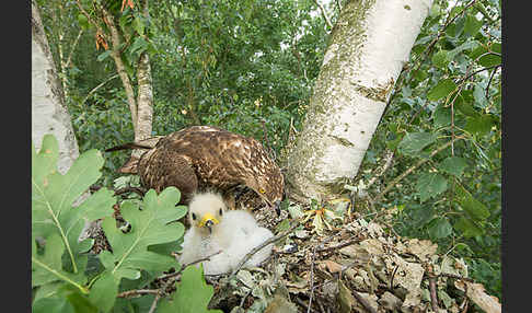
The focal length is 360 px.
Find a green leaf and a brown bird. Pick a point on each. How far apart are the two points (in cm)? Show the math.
Green leaf: pixel (64, 197), depth ≈ 34.8 cm
Brown bird: pixel (206, 163), depth ≈ 87.5 cm
Offset in the image plane ≈ 5.4 cm
Depth offset = 87.5 − 34.8 = 52.7 cm
Total distance = √(offset in the image plane² + depth offset²) = √(5.4² + 52.7²) = 53.0 cm
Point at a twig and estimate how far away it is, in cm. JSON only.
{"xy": [263, 245], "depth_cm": 53.2}
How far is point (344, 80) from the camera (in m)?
0.747
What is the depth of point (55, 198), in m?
0.345
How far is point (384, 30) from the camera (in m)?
0.716
